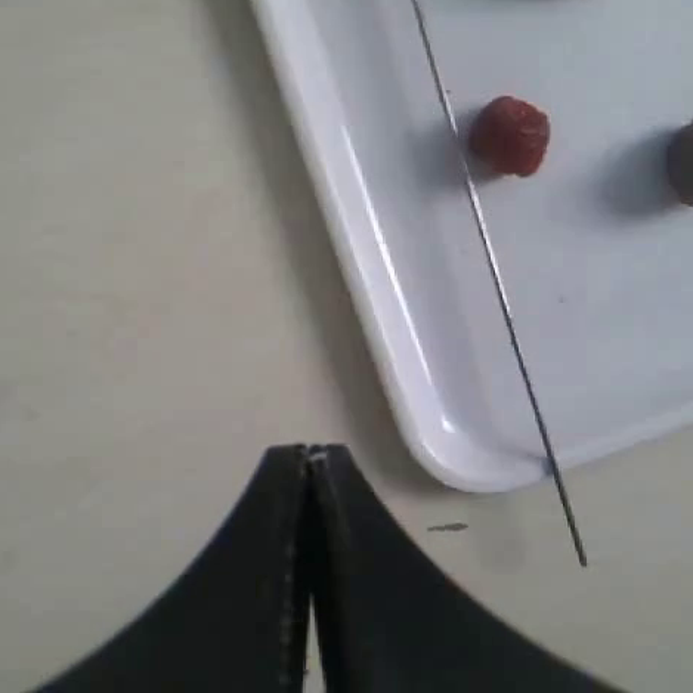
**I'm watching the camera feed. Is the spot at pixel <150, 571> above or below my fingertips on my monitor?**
Below.

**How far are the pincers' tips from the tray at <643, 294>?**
About 17.9 centimeters.

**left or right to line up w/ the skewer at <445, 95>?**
Right.

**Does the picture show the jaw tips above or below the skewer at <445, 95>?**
Below.

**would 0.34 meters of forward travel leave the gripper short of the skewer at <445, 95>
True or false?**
False.

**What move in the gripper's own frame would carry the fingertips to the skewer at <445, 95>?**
4.7 centimeters to the right; 5.2 centimeters up; 15.2 centimeters forward.

